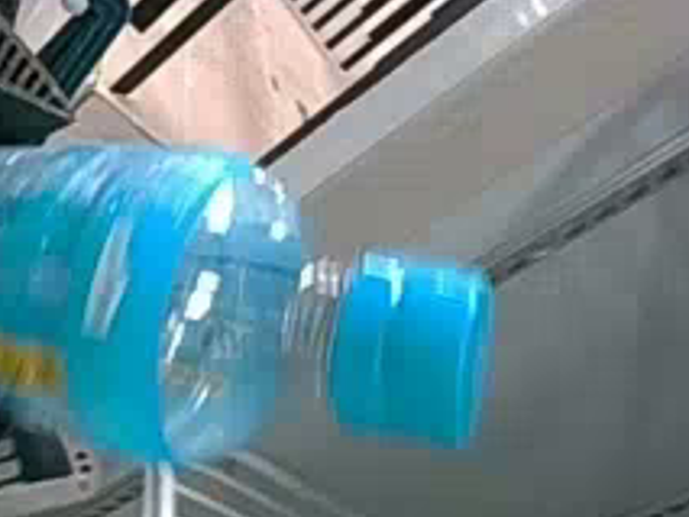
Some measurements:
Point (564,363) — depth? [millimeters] 350 mm.
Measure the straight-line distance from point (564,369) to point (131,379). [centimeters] Straight line: 28.1 cm.
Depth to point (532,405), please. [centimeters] Estimated at 36.4 cm.
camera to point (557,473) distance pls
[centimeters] Depth: 40.4 cm.
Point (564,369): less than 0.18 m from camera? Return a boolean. false
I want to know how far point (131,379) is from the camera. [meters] I'd estimate 0.109 m.
